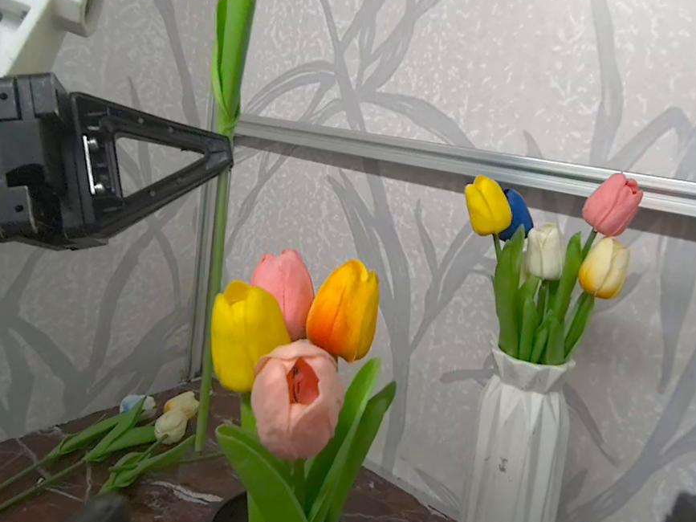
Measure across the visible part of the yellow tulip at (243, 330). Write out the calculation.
Physical size ≈ 3.7 cm
Edge pixels: (214, 366), (272, 296)
Apparent size = √((272 - 214)² + (366 - 296)²) = 91 px
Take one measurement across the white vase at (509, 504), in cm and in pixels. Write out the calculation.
Physical size ≈ 7.6 cm
Edge pixels: (464, 496), (556, 513)
Apparent size = √((556 - 464)² + (513 - 496)²) = 94 px
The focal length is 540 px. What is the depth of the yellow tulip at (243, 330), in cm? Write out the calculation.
Distance = focal length · physical size / apparent size = 540 · 3.7 / 91 = 22.0 cm
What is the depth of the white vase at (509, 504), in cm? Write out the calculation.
Distance = focal length · physical size / apparent size = 540 · 7.6 / 94 = 43.7 cm
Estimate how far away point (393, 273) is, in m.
0.728
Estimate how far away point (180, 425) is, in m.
0.685
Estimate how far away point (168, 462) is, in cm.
64.4
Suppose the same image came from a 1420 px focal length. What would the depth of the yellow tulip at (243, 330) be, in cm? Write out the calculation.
Distance = focal length · physical size / apparent size = 1420 · 3.7 / 91 = 57.7 cm
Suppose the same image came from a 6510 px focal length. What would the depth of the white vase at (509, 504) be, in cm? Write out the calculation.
Distance = focal length · physical size / apparent size = 6510 · 7.6 / 94 = 526.3 cm
